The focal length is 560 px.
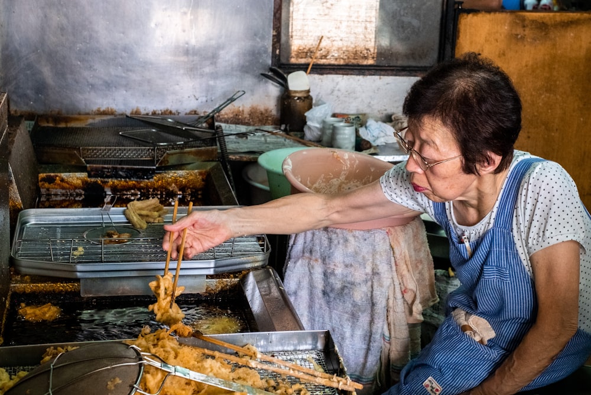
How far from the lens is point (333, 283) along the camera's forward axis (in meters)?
3.19

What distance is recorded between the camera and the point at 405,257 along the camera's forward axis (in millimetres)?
3111

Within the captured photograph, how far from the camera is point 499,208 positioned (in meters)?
2.29

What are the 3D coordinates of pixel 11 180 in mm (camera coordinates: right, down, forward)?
(-1430, -83, 2799)

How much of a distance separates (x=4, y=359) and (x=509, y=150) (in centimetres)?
187

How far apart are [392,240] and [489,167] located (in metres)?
1.03

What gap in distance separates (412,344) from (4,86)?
3926mm

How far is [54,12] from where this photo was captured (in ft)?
15.5

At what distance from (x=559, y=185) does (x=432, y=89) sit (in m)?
0.63

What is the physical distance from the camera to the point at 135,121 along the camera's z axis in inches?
191

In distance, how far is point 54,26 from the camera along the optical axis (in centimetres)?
476

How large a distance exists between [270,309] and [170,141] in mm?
2240

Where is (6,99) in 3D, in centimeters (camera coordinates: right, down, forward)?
(-153, -52, 295)

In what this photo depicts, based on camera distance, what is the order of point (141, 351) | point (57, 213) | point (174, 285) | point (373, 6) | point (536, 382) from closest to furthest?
1. point (141, 351)
2. point (174, 285)
3. point (536, 382)
4. point (57, 213)
5. point (373, 6)

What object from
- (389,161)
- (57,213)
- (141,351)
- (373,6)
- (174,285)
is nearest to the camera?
(141,351)

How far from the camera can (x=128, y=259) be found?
2406 mm

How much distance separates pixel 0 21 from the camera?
461 cm

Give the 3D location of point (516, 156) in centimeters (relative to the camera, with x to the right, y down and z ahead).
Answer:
(94, -17, 236)

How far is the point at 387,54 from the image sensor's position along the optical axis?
5.40 meters

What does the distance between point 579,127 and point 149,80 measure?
4272 millimetres

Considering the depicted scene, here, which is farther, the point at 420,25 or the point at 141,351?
the point at 420,25

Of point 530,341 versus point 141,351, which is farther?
point 530,341
